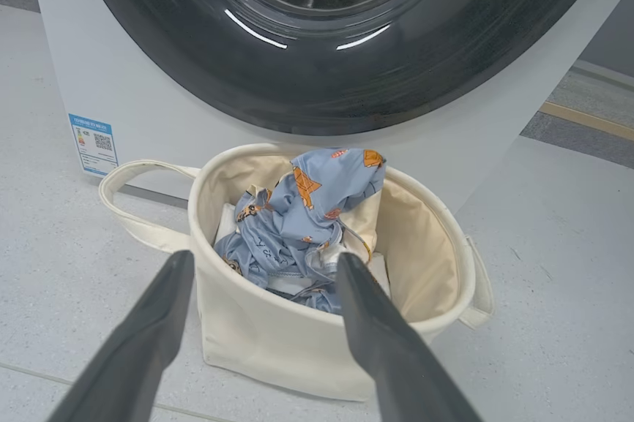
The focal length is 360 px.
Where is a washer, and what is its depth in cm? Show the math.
Pixel: (154, 106)
Opposite edges: (60, 89), (553, 89)
Apparent size = 553 - 60 = 493 px
True size ≈ 62.6 cm
Depth = focal length × true size / apparent size = 360 × 62.6 / 493 = 45.7 cm
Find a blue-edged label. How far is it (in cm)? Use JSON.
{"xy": [93, 144], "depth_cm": 58.4}
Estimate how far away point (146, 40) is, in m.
0.393
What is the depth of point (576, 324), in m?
0.647
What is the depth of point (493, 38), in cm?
32.6
